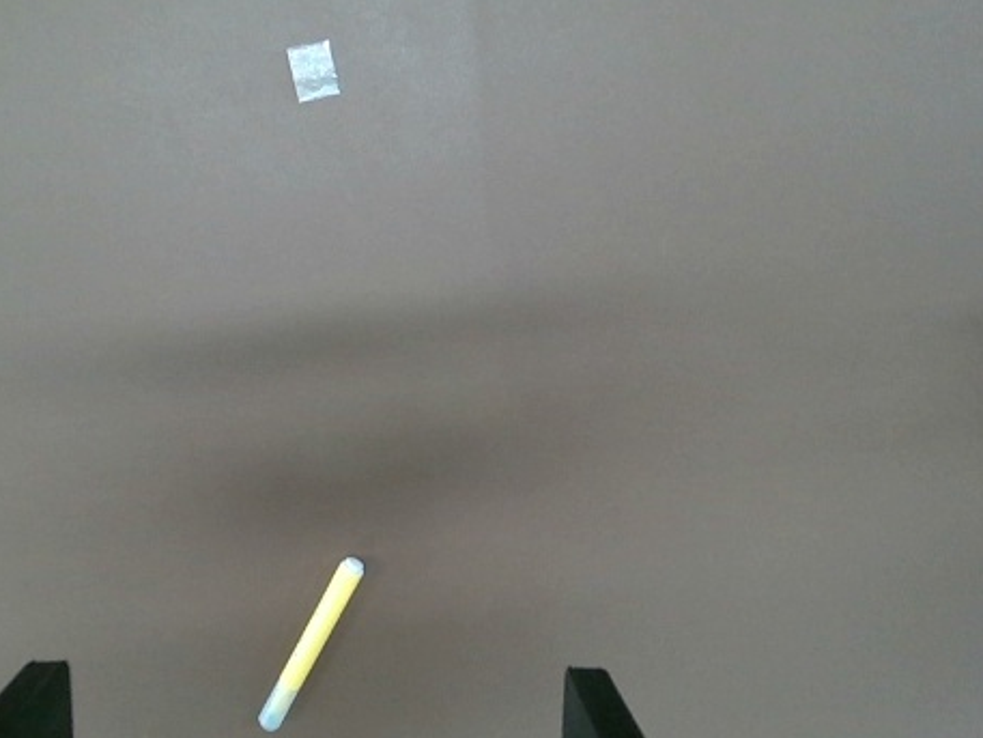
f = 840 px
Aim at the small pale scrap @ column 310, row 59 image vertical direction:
Up.
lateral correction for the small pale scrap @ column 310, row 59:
Left.
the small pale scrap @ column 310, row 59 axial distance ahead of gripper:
31.8 centimeters.
